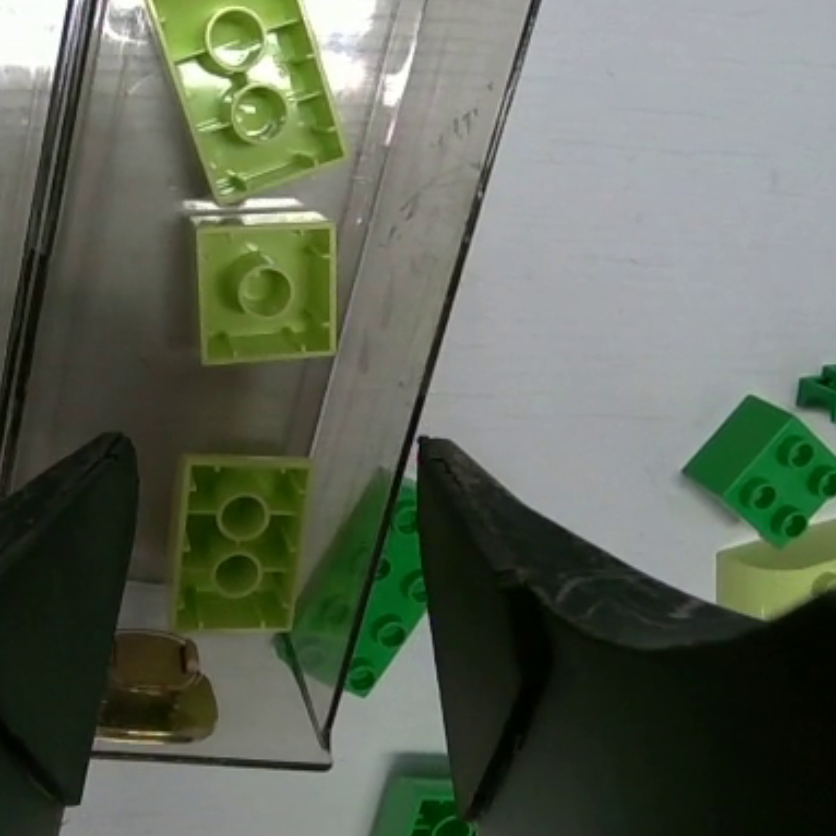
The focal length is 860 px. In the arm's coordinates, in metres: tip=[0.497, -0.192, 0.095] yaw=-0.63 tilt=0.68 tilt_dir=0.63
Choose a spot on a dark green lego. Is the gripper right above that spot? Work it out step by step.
Dark green lego: pixel (765, 461)
Where the gripper would land: (216, 355)
Gap right in the picture: about 0.154 m
Gap up in the picture: about -0.036 m
Picture right, in the arm's axes = (cos(yaw), sin(yaw)) = (cos(-0.63), sin(-0.63)) = (0.808, -0.589)
Picture up, in the arm's axes = (-sin(yaw), cos(yaw)) = (0.589, 0.808)
Move = gap right * picture right + gap up * picture up = 0.154 * (0.808, -0.589) + (-0.036) * (0.589, 0.808) = (0.103, -0.120) m
New position = tip + move = (0.497, -0.192) + (0.103, -0.120) = (0.600, -0.312) m
Distance to move = sqrt(0.103^2 + (-0.120)^2) = 0.158 m
Lined up (within 0.02 m)? 0.158 >= 0.02, so no
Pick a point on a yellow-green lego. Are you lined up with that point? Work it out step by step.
Yellow-green lego: pixel (765, 579)
Where the gripper would land: (216, 355)
Gap right in the picture: about 0.167 m
Gap up in the picture: about -0.079 m
Picture right, in the arm's axes = (cos(yaw), sin(yaw)) = (cos(-0.63), sin(-0.63)) = (0.808, -0.589)
Picture up, in the arm's axes = (-sin(yaw), cos(yaw)) = (0.589, 0.808)
Move = gap right * picture right + gap up * picture up = 0.167 * (0.808, -0.589) + (-0.079) * (0.589, 0.808) = (0.088, -0.162) m
New position = tip + move = (0.497, -0.192) + (0.088, -0.162) = (0.585, -0.354) m
Distance to move = sqrt(0.088^2 + (-0.162)^2) = 0.184 m
Lined up (within 0.02 m)? 0.184 >= 0.02, so no
